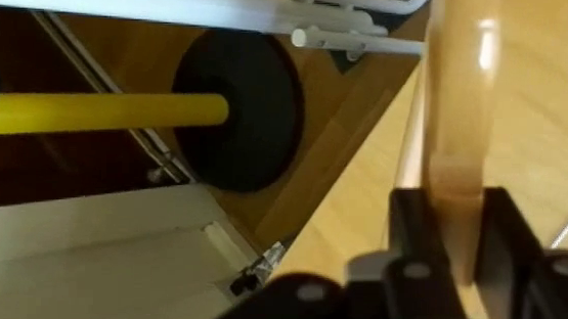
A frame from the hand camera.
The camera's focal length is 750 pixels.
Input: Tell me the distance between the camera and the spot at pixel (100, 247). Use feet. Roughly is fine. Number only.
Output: 5
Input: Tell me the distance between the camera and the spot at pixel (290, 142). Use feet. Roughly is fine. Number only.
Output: 5
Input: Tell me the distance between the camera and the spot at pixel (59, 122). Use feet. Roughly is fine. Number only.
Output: 4
